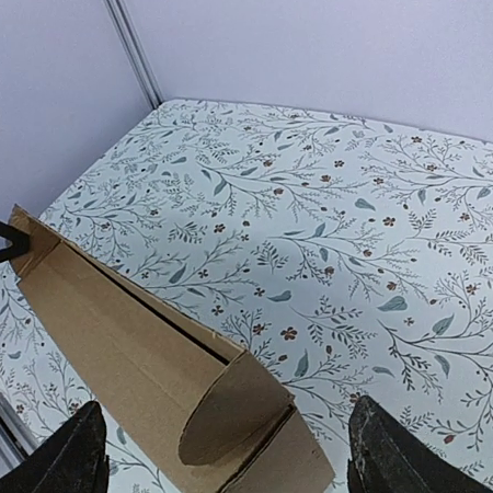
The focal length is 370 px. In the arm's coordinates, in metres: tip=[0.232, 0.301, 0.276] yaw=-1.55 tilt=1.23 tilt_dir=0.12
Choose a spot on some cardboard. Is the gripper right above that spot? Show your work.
Cardboard: at (213, 419)
Going straight down, the gripper lands at: (268, 454)
Gap right in the picture: about -0.014 m
Gap up in the picture: about 0.009 m
Picture right, in the arm's axes = (cos(yaw), sin(yaw)) = (cos(-1.55), sin(-1.55)) = (0.021, -1.000)
Picture up, in the arm's axes = (-sin(yaw), cos(yaw)) = (1.000, 0.021)
Move = gap right * picture right + gap up * picture up = -0.014 * (0.021, -1.000) + 0.009 * (1.000, 0.021) = (0.009, 0.014) m
Target = tip + move = (0.232, 0.301) + (0.009, 0.014) = (0.241, 0.315) m
Distance to move = sqrt(0.009^2 + 0.014^2) = 0.017 m
Lined up (within 0.02 m)? 0.017 < 0.02, so yes
